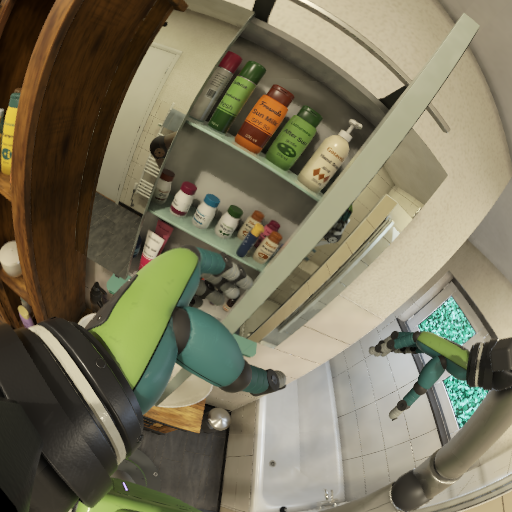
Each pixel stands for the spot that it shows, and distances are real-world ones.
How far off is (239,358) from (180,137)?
0.549 meters

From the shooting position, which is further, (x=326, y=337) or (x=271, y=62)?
(x=326, y=337)

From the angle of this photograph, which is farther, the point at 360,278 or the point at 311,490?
the point at 311,490

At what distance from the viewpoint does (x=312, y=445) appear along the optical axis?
1.396 meters

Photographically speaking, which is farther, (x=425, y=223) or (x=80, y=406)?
(x=425, y=223)

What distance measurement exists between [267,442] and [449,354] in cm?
184.6

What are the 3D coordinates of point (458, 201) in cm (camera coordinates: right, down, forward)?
(67.1, -18.1, 52.5)

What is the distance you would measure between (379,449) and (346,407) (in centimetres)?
50.6

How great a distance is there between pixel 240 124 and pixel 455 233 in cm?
79.3

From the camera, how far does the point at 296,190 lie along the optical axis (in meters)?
0.559

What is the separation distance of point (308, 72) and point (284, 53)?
73 millimetres

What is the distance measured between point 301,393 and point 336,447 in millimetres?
696

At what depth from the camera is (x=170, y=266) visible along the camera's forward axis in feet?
0.358

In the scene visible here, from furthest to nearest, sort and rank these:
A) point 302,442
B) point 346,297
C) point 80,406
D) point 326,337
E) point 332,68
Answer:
point 302,442
point 326,337
point 346,297
point 332,68
point 80,406

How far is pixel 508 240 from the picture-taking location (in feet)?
2.114

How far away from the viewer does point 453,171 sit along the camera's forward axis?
1.564 feet

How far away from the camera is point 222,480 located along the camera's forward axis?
1030mm

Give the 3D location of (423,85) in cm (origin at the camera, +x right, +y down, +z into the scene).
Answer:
(10.0, -10.2, 8.1)

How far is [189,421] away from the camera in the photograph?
804mm

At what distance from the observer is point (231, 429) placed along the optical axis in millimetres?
1360

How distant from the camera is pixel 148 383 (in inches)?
2.50

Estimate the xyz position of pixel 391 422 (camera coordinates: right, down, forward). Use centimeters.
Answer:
(92.9, 114.1, 106.3)

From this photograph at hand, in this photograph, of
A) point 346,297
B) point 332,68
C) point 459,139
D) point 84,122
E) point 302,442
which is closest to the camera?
point 332,68
